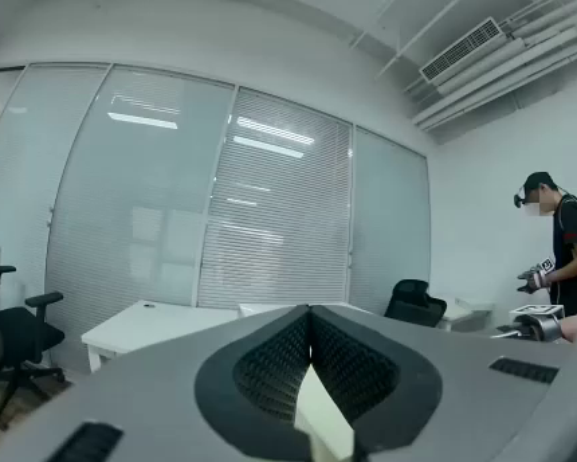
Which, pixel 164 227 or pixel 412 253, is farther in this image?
pixel 412 253

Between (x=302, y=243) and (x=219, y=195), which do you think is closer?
(x=219, y=195)

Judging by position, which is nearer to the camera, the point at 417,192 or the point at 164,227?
the point at 164,227

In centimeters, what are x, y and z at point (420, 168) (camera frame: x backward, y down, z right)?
(-185.7, -65.7, 142.7)

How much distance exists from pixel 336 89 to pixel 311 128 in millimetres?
556

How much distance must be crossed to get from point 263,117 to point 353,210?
99.8cm

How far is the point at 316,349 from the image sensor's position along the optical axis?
104 millimetres

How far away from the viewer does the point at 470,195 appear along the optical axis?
1.53 meters

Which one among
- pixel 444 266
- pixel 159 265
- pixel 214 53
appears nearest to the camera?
pixel 159 265

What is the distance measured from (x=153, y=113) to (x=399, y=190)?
6.939 ft

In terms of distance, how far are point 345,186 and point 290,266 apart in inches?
30.15

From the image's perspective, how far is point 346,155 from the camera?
157.2 cm

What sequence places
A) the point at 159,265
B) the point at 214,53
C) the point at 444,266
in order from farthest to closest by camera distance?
the point at 444,266 > the point at 214,53 > the point at 159,265

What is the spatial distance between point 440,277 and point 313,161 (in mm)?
1684

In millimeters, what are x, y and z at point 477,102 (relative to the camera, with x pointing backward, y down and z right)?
(-1231, -1193, 1797)

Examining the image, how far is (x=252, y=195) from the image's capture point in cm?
131.9

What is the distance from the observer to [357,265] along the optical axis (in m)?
1.52

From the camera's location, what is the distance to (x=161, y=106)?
3.729 feet

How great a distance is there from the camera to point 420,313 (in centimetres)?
111.8

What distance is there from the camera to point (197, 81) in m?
1.22

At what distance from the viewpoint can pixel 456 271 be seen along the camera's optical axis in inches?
61.48

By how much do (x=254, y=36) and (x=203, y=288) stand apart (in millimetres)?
2088

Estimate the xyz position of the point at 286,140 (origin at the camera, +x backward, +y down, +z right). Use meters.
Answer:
(-1.413, -0.673, -0.022)
